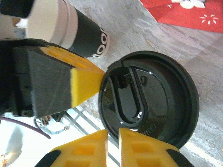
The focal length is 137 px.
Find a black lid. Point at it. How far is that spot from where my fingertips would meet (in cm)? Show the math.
Where the fingertips would meet: pixel (113, 135), depth: about 9.3 cm
Black lid: pixel (153, 101), depth: about 9.5 cm
Forward = object depth - fingertip depth = 9.5 - 9.3 = 0.2 cm
Right of the fingertips: about 2.8 cm
Down from the fingertips: about -2.3 cm
Straight-line distance = sqrt(forward^2 + right^2 + down^2) = sqrt(0.2^2 + 2.8^2 + (-2.3)^2) = 3.6 cm
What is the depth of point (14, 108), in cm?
11.8
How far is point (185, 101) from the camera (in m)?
0.090
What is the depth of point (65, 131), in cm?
35.6
